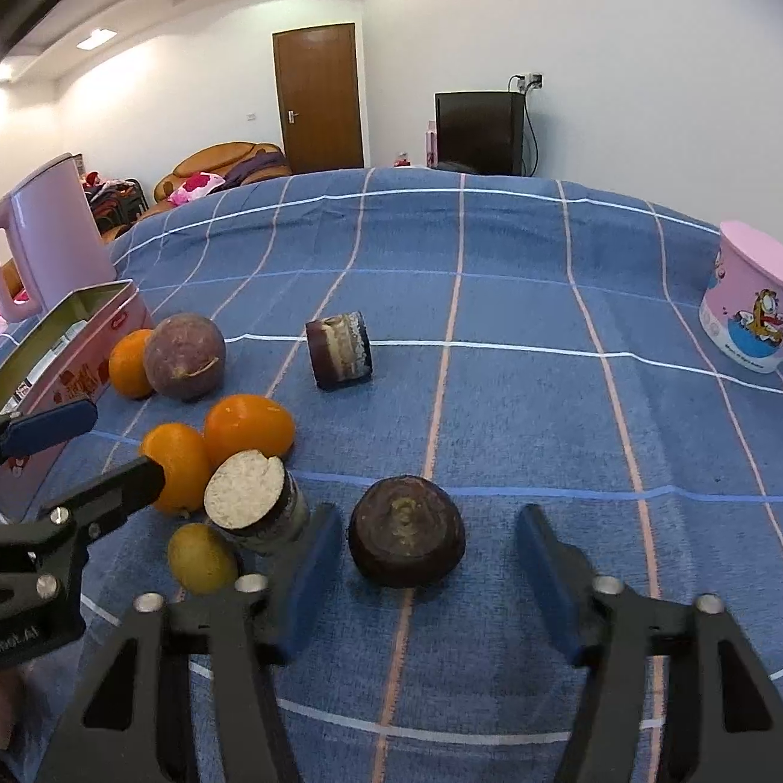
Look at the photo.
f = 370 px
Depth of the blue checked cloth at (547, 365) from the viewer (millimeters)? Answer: 188
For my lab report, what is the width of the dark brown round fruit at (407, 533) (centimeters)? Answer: 3.7
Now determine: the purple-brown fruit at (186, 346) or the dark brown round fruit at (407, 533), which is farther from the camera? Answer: purple-brown fruit
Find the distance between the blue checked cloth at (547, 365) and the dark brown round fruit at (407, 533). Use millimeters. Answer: 123
